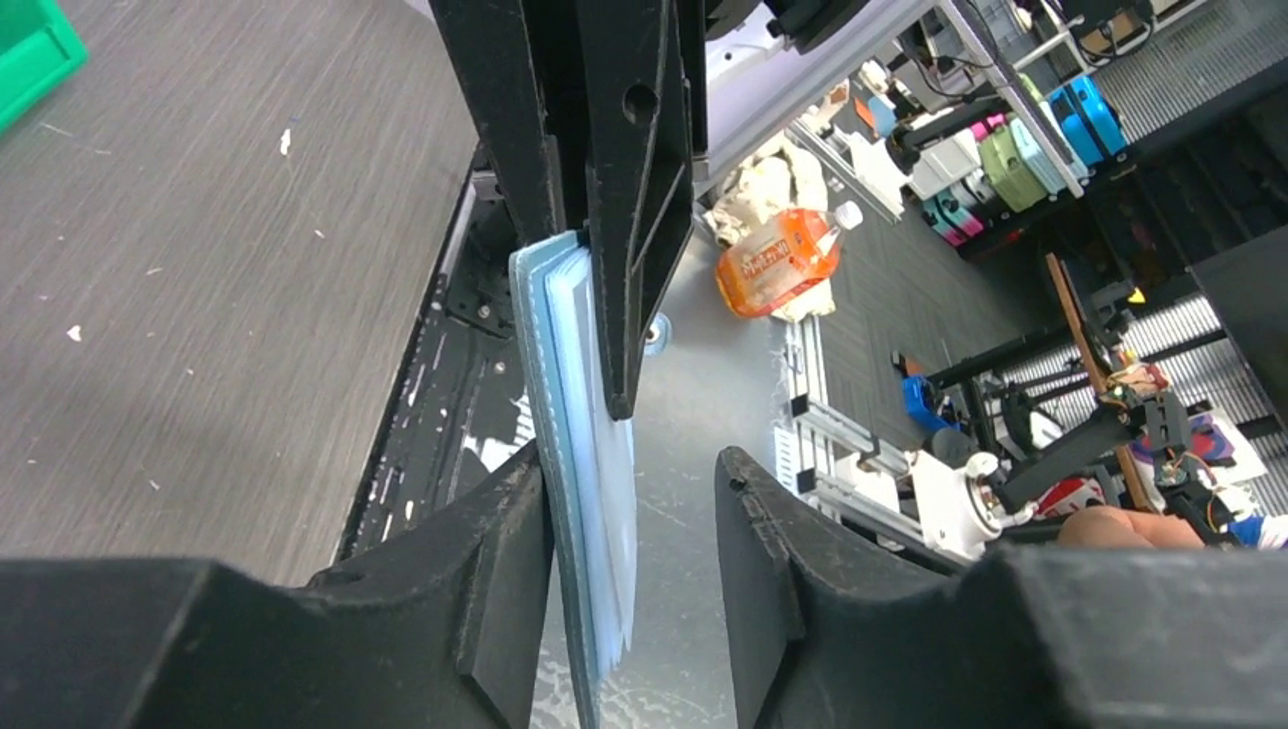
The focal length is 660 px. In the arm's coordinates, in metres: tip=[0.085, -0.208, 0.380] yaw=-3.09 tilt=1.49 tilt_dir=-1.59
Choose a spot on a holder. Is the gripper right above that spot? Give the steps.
Holder: at (593, 532)
Where the gripper would land: (609, 460)
Offset right in the picture ≈ -0.009 m
Offset up in the picture ≈ -0.022 m
Picture right, in the arm's axes = (cos(yaw), sin(yaw)) = (cos(-3.09), sin(-3.09)) = (-0.999, -0.052)
Picture up, in the arm's axes = (-sin(yaw), cos(yaw)) = (0.052, -0.999)
Move = offset right · picture right + offset up · picture up = -0.009 · (-0.999, -0.052) + (-0.022) · (0.052, -0.999) = (0.008, 0.022) m
Target = tip + move = (0.085, -0.208) + (0.008, 0.022) = (0.093, -0.186) m
Length of the move = √(0.008² + 0.022²) = 0.023 m
Lined up (within 0.02 m)? 0.023 ≥ 0.02, so no
